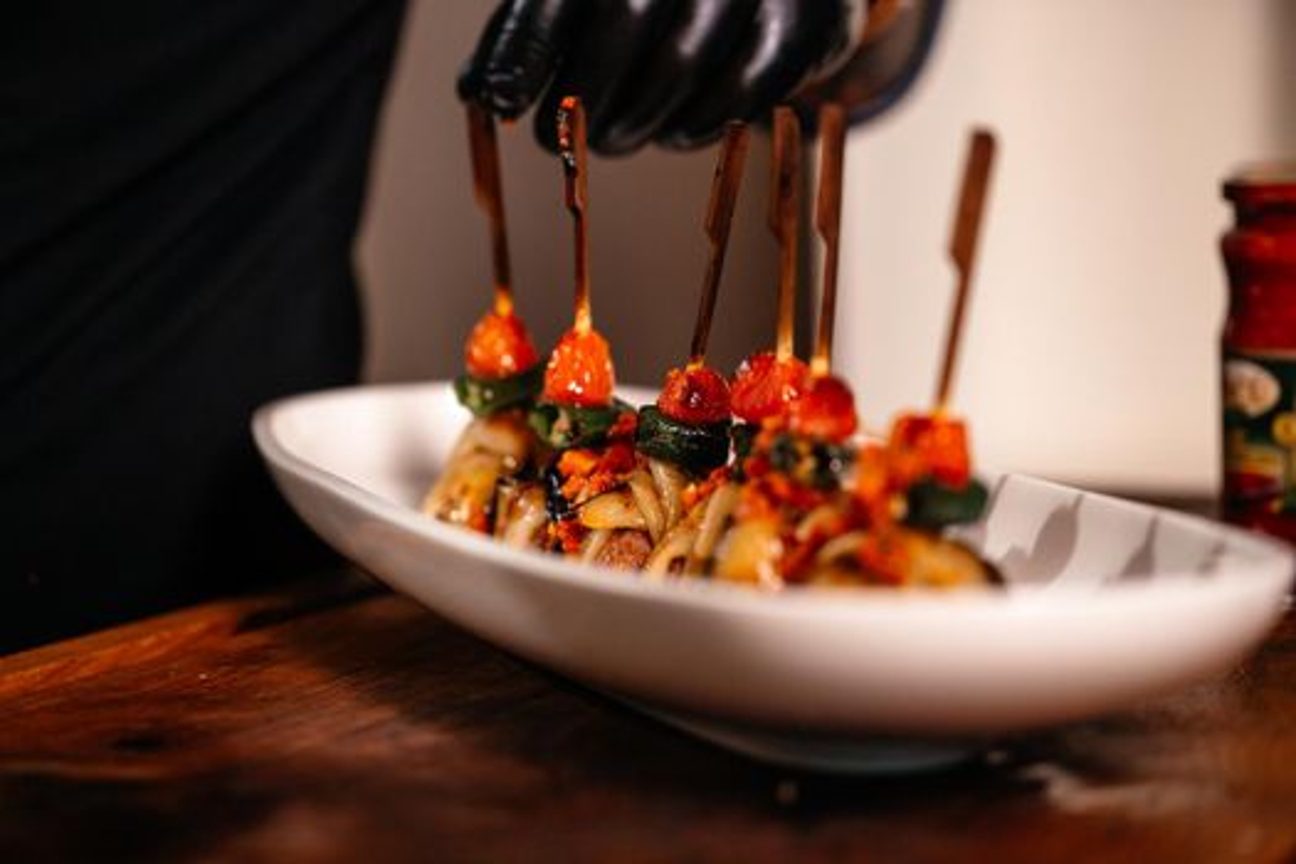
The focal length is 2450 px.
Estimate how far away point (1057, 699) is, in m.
0.620
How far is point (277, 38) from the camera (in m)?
0.991
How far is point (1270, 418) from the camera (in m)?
0.879
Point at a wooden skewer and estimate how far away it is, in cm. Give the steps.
Position in the image: (966, 250)
Edge pixels: (941, 411), (983, 129)
Size in the image = √((983 - 941)² + (411 - 129)²) = 285 px
Physical size ≈ 7.8 cm
Depth = focal length · physical size / size in the image = 2450 · 7.8 / 285 = 67.1 cm
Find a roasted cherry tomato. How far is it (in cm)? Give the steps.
Position in the image: (766, 386)
Edge pixels: (734, 408), (803, 364)
Size in the image = √((803 - 734)² + (408 - 364)²) = 82 px
Physical size ≈ 2.5 cm
Depth = focal length · physical size / size in the image = 2450 · 2.5 / 82 = 74.7 cm
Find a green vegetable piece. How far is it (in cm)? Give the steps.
Position in the image: (573, 423)
Edge pixels: (531, 428), (633, 411)
Size in the image = √((633 - 531)² + (428 - 411)²) = 103 px
Physical size ≈ 3.4 cm
Depth = focal length · physical size / size in the image = 2450 · 3.4 / 103 = 80.9 cm
